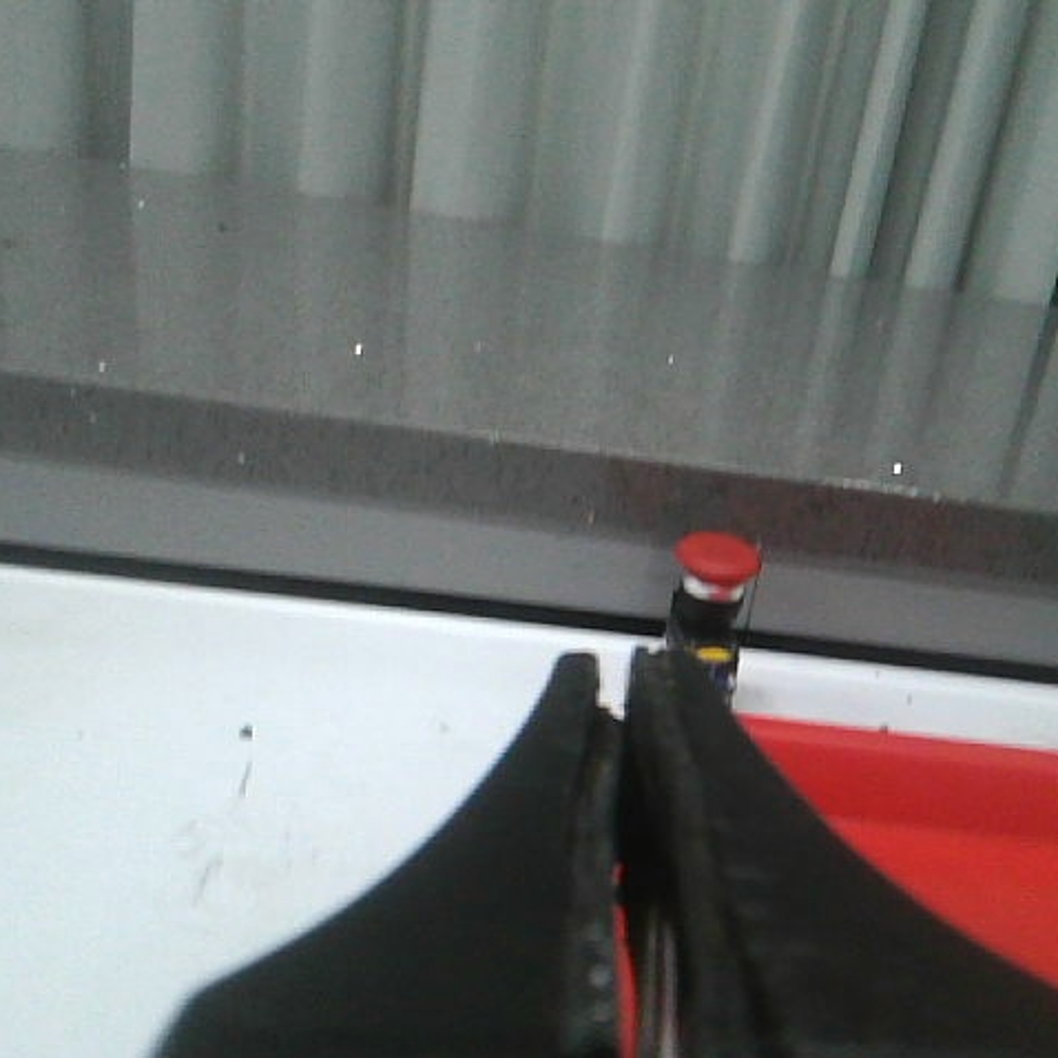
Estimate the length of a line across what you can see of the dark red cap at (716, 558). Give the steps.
Actual size ≈ 3.7 cm
Edge pixels: (678, 558), (760, 558)
Size in pixels = 760 - 678 = 82 px
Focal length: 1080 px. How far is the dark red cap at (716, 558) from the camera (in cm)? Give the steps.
Depth = focal length · actual size / size in pixels = 1080 · 3.7 / 82 = 48.7 cm
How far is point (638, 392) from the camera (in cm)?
62.4
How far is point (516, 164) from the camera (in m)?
1.122
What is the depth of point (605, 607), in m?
0.557
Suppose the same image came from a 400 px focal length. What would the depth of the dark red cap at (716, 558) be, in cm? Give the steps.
Depth = focal length · actual size / size in pixels = 400 · 3.7 / 82 = 18.0 cm
